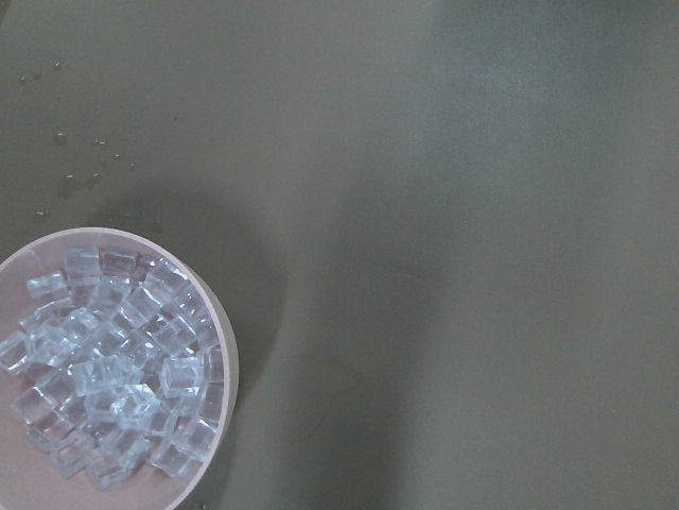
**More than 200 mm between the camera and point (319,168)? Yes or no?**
Yes

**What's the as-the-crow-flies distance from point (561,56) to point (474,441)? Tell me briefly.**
The distance from point (561,56) to point (474,441) is 303 mm.

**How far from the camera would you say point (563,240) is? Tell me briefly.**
Along the camera's viewing axis, point (563,240) is 370 mm out.

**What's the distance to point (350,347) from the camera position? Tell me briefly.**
Point (350,347) appears at a camera distance of 386 mm.

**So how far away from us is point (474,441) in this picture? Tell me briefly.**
In this image, the depth of point (474,441) is roughly 365 mm.

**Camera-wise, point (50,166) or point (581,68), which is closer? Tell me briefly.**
Looking at point (50,166) and point (581,68), the camera sits closer to point (581,68).

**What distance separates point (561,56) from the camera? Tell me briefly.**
Point (561,56) lies at roughly 384 mm from the camera.

